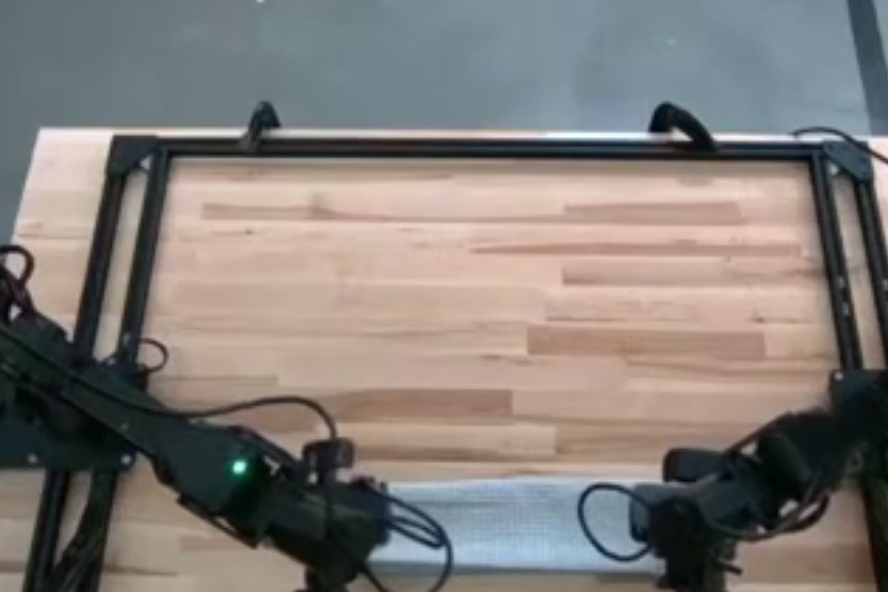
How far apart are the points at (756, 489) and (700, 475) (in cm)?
16.2
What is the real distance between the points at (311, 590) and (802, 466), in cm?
45.6
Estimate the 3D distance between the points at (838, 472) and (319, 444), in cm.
49.0
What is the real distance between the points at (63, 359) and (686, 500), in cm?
51.5
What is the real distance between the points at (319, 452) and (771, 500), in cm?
43.4
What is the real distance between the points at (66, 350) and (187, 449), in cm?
12.2
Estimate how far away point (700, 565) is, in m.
0.872
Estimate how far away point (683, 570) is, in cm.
88.3
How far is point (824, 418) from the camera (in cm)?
74.9
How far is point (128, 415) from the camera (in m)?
0.697
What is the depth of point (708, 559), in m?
0.878
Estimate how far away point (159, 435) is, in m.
0.710
